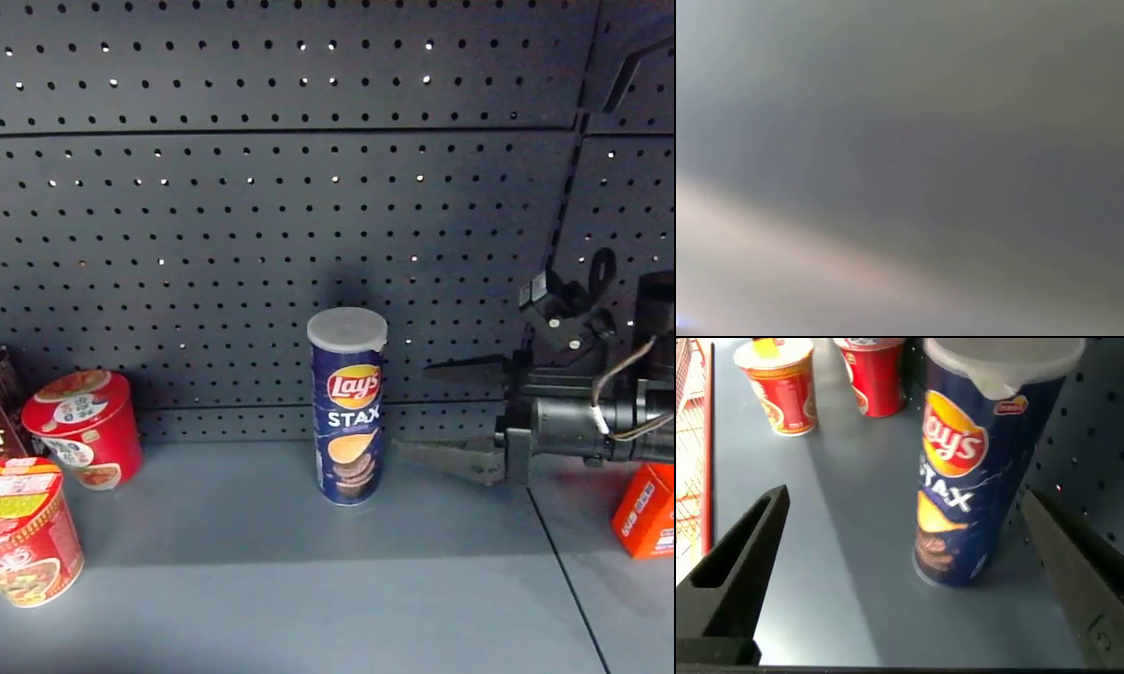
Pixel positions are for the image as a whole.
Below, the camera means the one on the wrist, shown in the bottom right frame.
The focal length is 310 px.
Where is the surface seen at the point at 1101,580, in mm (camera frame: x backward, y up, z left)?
(-81, -19, -52)

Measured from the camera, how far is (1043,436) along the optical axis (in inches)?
9.25

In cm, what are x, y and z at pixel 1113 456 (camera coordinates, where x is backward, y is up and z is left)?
(-18.6, 2.9, -12.6)

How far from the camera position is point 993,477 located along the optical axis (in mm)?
177

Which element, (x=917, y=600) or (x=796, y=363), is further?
(x=796, y=363)

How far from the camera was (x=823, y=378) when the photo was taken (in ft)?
1.801

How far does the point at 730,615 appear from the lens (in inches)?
2.91

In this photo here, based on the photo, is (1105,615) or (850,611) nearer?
(1105,615)

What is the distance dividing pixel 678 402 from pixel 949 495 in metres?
0.707

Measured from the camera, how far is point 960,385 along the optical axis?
0.462 ft

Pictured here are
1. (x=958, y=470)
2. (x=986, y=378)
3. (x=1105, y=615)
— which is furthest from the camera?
(x=958, y=470)

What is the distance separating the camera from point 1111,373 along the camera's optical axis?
0.171 metres

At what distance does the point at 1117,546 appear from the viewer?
0.201 metres

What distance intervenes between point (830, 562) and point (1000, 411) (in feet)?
0.749

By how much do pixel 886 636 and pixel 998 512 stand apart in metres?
0.143

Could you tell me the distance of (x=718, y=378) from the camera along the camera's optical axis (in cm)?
55.3

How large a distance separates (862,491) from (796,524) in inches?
3.41
